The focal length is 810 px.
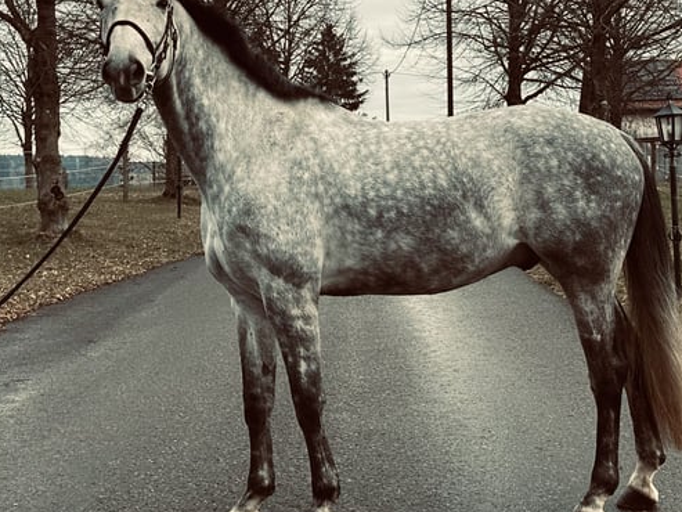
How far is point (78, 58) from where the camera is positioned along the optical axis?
17692mm

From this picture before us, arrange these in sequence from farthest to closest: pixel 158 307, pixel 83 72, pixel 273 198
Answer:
pixel 83 72 → pixel 158 307 → pixel 273 198

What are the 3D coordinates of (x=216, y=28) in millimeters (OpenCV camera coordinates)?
(-550, -1009, 3602)

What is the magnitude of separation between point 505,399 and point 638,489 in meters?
1.80

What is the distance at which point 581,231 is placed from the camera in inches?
138

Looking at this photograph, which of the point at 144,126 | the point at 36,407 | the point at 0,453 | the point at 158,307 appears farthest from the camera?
the point at 144,126

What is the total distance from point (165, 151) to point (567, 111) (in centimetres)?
3635

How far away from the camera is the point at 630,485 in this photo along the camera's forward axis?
143 inches

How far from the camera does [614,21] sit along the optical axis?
18.3 m

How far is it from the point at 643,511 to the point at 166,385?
3653 mm

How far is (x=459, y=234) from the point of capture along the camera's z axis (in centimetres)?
347

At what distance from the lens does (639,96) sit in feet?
79.3

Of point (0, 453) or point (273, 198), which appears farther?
point (0, 453)

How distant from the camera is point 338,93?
37.8 meters

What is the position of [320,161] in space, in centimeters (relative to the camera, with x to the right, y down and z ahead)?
(-9, -41, 348)

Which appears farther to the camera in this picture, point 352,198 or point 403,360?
point 403,360

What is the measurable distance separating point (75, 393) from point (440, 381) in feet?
8.61

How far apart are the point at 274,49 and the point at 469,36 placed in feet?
20.3

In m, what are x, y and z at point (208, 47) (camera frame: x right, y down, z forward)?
(-0.58, -0.92, 3.59)

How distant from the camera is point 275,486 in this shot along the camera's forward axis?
3936 mm

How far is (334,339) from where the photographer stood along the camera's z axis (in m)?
7.63

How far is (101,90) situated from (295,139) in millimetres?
19740
